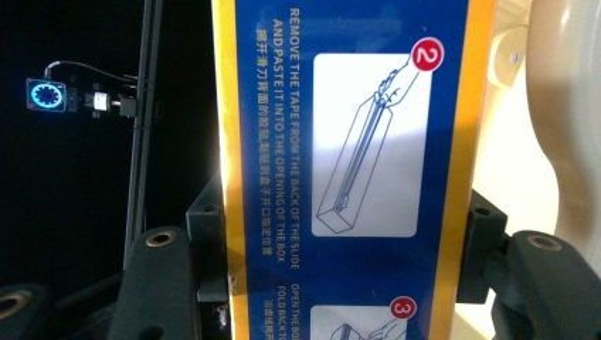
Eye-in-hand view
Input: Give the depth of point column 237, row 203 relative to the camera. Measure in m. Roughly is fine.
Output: About 0.07 m.
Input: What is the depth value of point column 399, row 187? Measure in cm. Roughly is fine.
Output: 7 cm or so.
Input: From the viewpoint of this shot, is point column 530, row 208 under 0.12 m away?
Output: no
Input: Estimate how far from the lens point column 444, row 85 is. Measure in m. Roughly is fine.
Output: About 0.06 m.
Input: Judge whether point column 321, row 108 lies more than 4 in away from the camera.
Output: no
